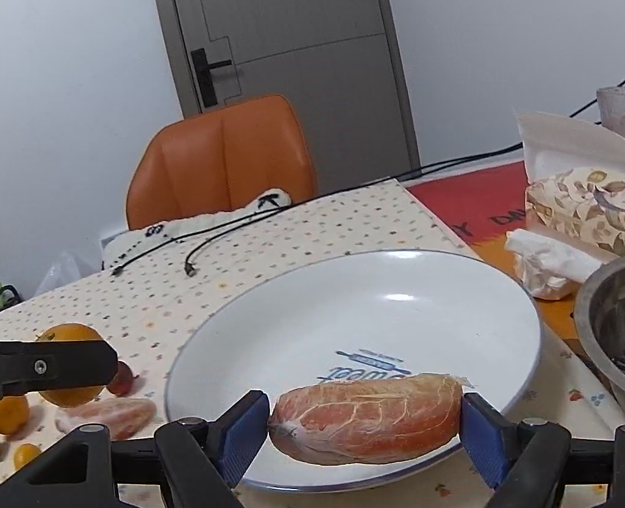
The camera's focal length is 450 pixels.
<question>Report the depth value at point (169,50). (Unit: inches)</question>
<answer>62.8 inches</answer>
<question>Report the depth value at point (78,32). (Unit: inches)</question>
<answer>59.2 inches</answer>
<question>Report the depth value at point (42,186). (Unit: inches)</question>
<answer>66.1 inches</answer>
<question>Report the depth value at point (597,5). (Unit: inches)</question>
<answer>25.0 inches</answer>
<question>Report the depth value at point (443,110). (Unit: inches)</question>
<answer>58.8 inches</answer>
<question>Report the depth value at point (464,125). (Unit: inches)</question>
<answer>54.1 inches</answer>
